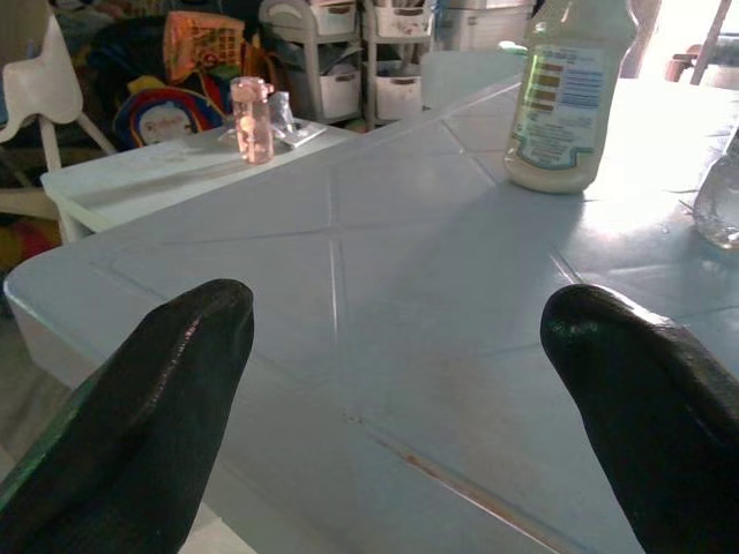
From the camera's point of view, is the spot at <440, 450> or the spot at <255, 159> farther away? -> the spot at <255, 159>
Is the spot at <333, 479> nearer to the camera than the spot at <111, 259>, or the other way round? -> the spot at <333, 479>
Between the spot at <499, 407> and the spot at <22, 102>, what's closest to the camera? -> the spot at <499, 407>
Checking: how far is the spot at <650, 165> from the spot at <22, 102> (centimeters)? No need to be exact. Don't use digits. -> one hundred twenty-nine centimetres
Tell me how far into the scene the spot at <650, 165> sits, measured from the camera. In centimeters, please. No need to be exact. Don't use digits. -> thirty-five centimetres
